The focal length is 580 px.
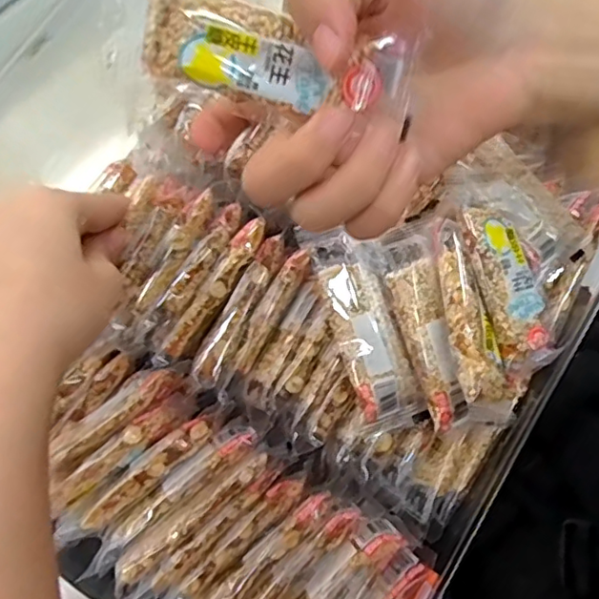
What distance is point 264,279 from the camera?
0.31m

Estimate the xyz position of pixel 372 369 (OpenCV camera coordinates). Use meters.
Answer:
(0.036, 0.034, 0.283)

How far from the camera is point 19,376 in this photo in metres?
0.18

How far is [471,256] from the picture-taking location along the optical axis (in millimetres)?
276

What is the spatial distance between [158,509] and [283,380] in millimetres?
87

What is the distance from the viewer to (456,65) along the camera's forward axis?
0.672 feet

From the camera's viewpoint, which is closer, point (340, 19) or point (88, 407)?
point (340, 19)

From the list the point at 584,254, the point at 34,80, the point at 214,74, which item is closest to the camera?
the point at 214,74

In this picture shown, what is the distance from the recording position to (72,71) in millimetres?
881

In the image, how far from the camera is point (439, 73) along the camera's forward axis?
0.683 feet

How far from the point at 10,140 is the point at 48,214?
74.5 centimetres

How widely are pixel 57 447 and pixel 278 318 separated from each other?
125 millimetres

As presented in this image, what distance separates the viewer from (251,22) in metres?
0.20

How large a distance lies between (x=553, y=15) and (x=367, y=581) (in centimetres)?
25.6

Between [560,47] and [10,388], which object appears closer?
[10,388]

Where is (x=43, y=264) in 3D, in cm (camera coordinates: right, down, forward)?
(-9.3, -1.3, 21.0)

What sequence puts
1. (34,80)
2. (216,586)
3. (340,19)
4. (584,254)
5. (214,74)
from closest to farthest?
(340,19), (214,74), (216,586), (584,254), (34,80)

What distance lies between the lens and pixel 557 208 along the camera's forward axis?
1.002ft

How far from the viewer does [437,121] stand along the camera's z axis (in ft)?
0.71

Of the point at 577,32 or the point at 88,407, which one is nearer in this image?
the point at 577,32

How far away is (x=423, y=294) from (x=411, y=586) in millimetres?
139

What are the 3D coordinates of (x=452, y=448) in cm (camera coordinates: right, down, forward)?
(7.9, 7.7, 29.9)

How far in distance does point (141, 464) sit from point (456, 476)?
15.7cm
